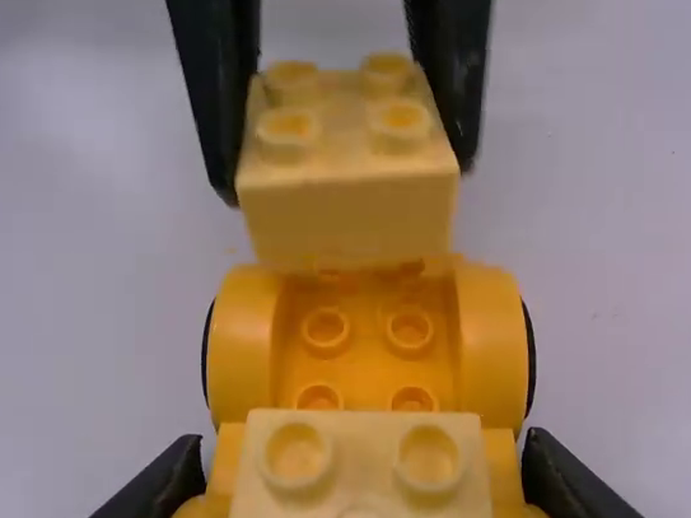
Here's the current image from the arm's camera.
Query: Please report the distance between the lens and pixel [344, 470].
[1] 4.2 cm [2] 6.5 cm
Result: [2]
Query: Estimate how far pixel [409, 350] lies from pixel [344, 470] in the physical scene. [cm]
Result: 2.9 cm
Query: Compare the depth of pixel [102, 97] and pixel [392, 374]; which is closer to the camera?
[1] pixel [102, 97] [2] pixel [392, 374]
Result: [2]
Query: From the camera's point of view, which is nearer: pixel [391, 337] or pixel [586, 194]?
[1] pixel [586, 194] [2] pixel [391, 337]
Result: [2]
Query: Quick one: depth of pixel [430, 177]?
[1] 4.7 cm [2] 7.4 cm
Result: [2]
